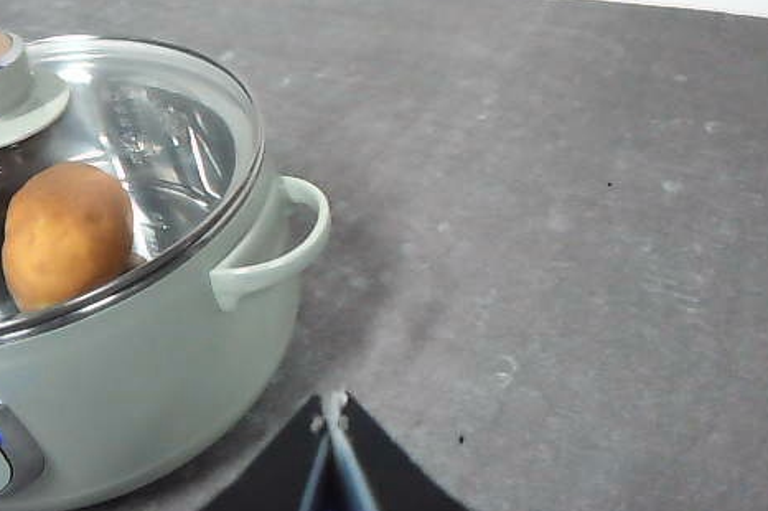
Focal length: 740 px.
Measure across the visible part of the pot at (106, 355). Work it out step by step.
Real size ≈ 25.1 cm
Edges: (60, 37), (60, 510)
Apparent size = 510 - 37 = 473 px
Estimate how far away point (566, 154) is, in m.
0.547
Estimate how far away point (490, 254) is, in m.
0.477
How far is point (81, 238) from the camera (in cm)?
36.9
